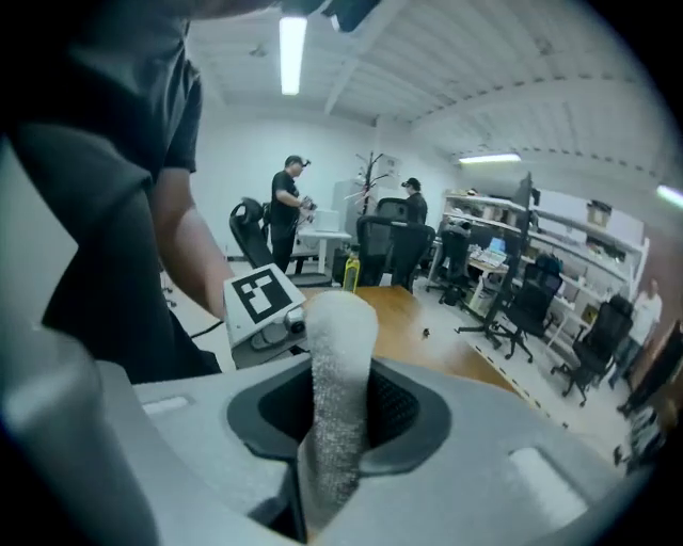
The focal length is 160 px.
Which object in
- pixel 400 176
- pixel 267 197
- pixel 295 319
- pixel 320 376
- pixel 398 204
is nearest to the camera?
pixel 320 376

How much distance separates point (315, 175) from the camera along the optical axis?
235.4 centimetres

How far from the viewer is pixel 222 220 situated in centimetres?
215.3

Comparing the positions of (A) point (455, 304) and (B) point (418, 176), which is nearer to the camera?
(A) point (455, 304)

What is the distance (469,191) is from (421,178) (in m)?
1.059

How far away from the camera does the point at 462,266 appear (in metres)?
1.893

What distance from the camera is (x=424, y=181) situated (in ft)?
9.322

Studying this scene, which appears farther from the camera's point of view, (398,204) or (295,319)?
(398,204)

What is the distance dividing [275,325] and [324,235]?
5.432 ft

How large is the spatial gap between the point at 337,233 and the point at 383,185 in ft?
4.904

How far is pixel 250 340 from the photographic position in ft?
0.461

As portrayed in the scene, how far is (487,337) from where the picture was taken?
1459 millimetres

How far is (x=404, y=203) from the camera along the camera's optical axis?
35.14 inches

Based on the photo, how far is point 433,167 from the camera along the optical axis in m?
2.802

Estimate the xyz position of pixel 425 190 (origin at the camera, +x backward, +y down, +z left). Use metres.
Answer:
(-2.912, -1.713, -1.699)

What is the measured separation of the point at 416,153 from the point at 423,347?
358.4 cm

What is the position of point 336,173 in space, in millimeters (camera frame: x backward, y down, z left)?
(-2434, -1664, 106)

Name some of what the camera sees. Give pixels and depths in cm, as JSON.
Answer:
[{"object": "white cloth", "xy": [339, 319], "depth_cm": 8.9}]
